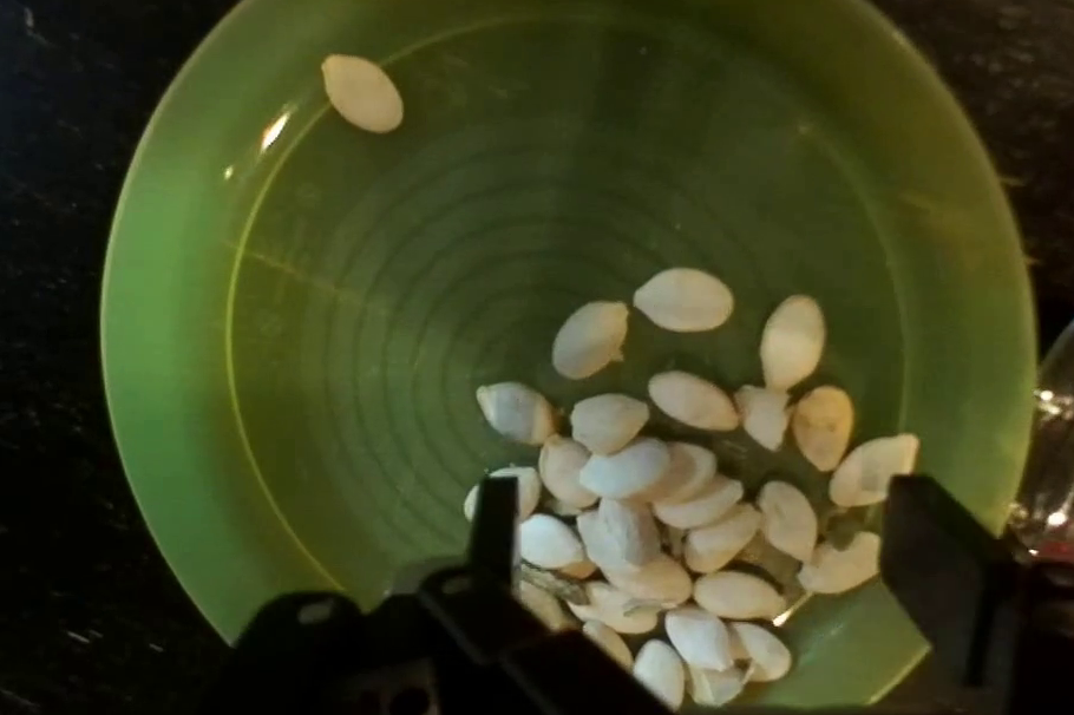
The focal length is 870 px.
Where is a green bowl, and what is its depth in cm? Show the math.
Pixel: (674, 125)
Edges: (103, 332), (1005, 203)
Span in the image = sqrt((1005 - 103)^2 + (332 - 203)^2) = 911 px
Real span ≈ 18.4 cm
Depth = focal length * real span / span in the image = 870 * 18.4 / 911 = 17.6 cm
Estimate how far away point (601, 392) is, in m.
0.188
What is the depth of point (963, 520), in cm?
13.9
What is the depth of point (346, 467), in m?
0.202
